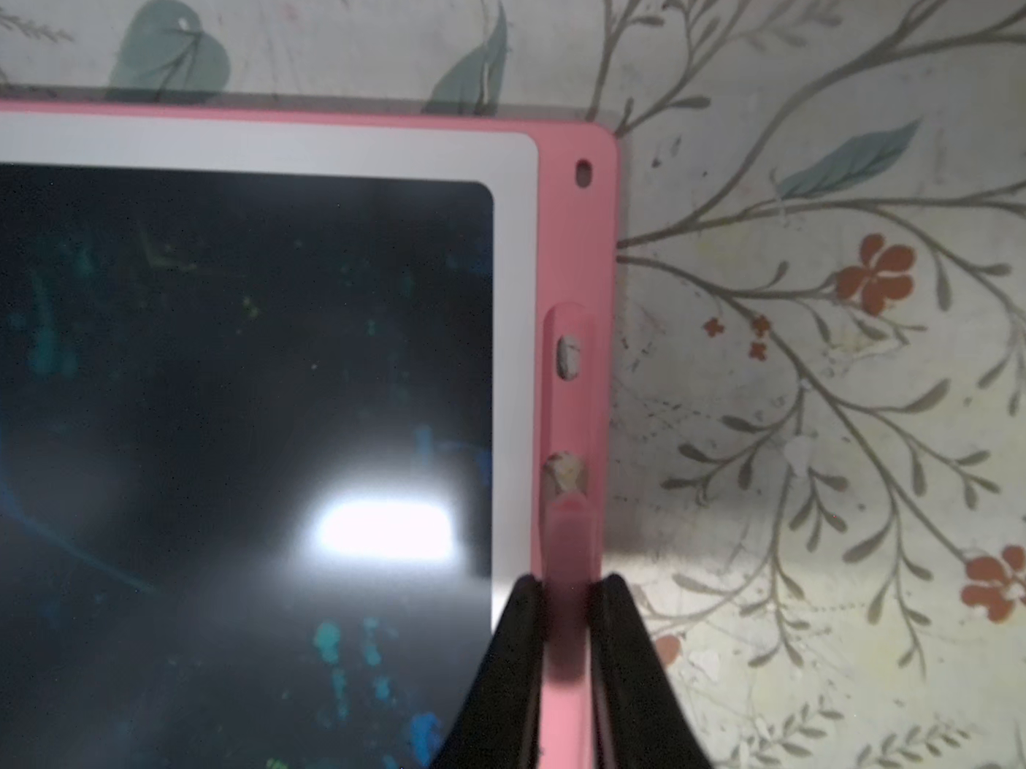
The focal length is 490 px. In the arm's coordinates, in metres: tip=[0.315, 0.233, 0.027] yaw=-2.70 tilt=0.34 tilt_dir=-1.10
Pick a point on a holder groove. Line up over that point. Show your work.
Holder groove: at (569, 378)
Going straight down, the gripper lands at: (579, 601)
Gap right in the image ~ -0.003 m
Gap up in the image ~ 0.039 m
Image right, in the arm's axes = (cos(yaw), sin(yaw)) = (cos(-2.70), sin(-2.70)) = (-0.904, -0.427)
Image up, in the arm's axes = (-sin(yaw), cos(yaw)) = (0.427, -0.904)
Move = gap right * image right + gap up * image up = -0.003 * (-0.904, -0.427) + 0.039 * (0.427, -0.904) = (0.019, -0.034) m
Goal = tip + move = (0.315, 0.233) + (0.019, -0.034) = (0.334, 0.199) m
Length of the move = sqrt(0.019**2 + (-0.034)**2) = 0.039 m
Lined up before the move (within 0.02 m)? 0.039 >= 0.02, so no
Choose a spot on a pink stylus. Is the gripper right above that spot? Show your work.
Pink stylus: at (569, 537)
Going straight down, the gripper lands at: (579, 601)
Gap right in the image ~ -0.003 m
Gap up in the image ~ 0.010 m
Image right, in the arm's axes = (cos(yaw), sin(yaw)) = (cos(-2.70), sin(-2.70)) = (-0.904, -0.427)
Image up, in the arm's axes = (-sin(yaw), cos(yaw)) = (0.427, -0.904)
Move = gap right * image right + gap up * image up = -0.003 * (-0.904, -0.427) + 0.010 * (0.427, -0.904) = (0.007, -0.008) m
Goal = tip + move = (0.315, 0.233) + (0.007, -0.008) = (0.322, 0.225) m
Length of the move = sqrt(0.007**2 + (-0.008)**2) = 0.011 m
Lined up (within 0.02 m)? 0.011 < 0.02, so yes
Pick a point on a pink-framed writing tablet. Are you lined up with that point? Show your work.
Pink-framed writing tablet: at (200, 146)
Going straight down, the gripper lands at: (579, 601)
Gap right in the image ~ -0.072 m
Gap up in the image ~ 0.081 m
Image right, in the arm's axes = (cos(yaw), sin(yaw)) = (cos(-2.70), sin(-2.70)) = (-0.904, -0.427)
Image up, in the arm's axes = (-sin(yaw), cos(yaw)) = (0.427, -0.904)
Move = gap right * image right + gap up * image up = -0.072 * (-0.904, -0.427) + 0.081 * (0.427, -0.904) = (0.100, -0.042) m
Goal = tip + move = (0.315, 0.233) + (0.100, -0.042) = (0.415, 0.191) m
Length of the move = sqrt(0.100**2 + (-0.042)**2) = 0.108 m
Lined up (within 0.02 m)? 0.108 >= 0.02, so no
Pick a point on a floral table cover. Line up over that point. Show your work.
Floral table cover: at (958, 348)
Going straight down, the gripper lands at: (579, 601)
Gap right in the image ~ 0.080 m
Gap up in the image ~ 0.044 m
Image right, in the arm's axes = (cos(yaw), sin(yaw)) = (cos(-2.70), sin(-2.70)) = (-0.904, -0.427)
Image up, in the arm's axes = (-sin(yaw), cos(yaw)) = (0.427, -0.904)
Move = gap right * image right + gap up * image up = 0.080 * (-0.904, -0.427) + 0.044 * (0.427, -0.904) = (-0.054, -0.074) m
Goal = tip + move = (0.315, 0.233) + (-0.054, -0.074) = (0.261, 0.159) m
Length of the move = sqrt((-0.054)**2 + (-0.074)**2) = 0.092 m
Lined up before the move (within 0.02 m)? 0.092 >= 0.02, so no
